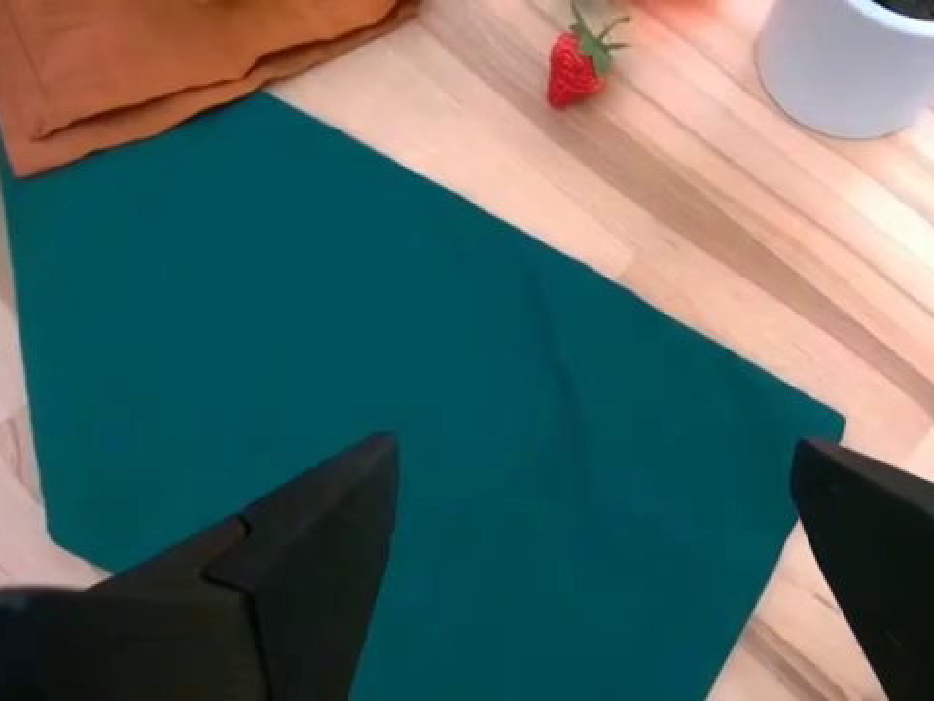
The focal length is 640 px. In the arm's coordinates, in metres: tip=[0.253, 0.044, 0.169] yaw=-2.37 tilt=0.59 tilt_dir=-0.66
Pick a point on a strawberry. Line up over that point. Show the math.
Strawberry: at (580, 59)
Going straight down, the gripper lands at: (589, 487)
Offset right in the image ≈ -0.001 m
Offset up in the image ≈ 0.201 m
Image right, in the arm's axes = (cos(yaw), sin(yaw)) = (cos(-2.37), sin(-2.37)) = (-0.717, -0.697)
Image up, in the arm's axes = (-sin(yaw), cos(yaw)) = (0.697, -0.717)
Move = offset right × image right + offset up × image up = -0.001 × (-0.717, -0.697) + 0.201 × (0.697, -0.717) = (0.141, -0.143) m
Target = tip + move = (0.253, 0.044) + (0.141, -0.143) = (0.394, -0.099) m
Length of the move = √(0.141² + (-0.143)²) = 0.201 m
Lined up before the move (within 0.02 m)? 0.201 ≥ 0.02, so no
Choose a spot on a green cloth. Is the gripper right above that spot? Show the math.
Green cloth: at (283, 302)
Going straight down, the gripper lands at: (589, 487)
Offset right in the image ≈ -0.145 m
Offset up in the image ≈ 0.086 m
Image right, in the arm's axes = (cos(yaw), sin(yaw)) = (cos(-2.37), sin(-2.37)) = (-0.717, -0.697)
Image up, in the arm's axes = (-sin(yaw), cos(yaw)) = (0.697, -0.717)
Move = offset right × image right + offset up × image up = -0.145 × (-0.717, -0.697) + 0.086 × (0.697, -0.717) = (0.164, 0.039) m
Target = tip + move = (0.253, 0.044) + (0.164, 0.039) = (0.417, 0.083) m
Length of the move = √(0.164² + 0.039²) = 0.169 m
Lined up (within 0.02 m)? 0.169 ≥ 0.02, so no
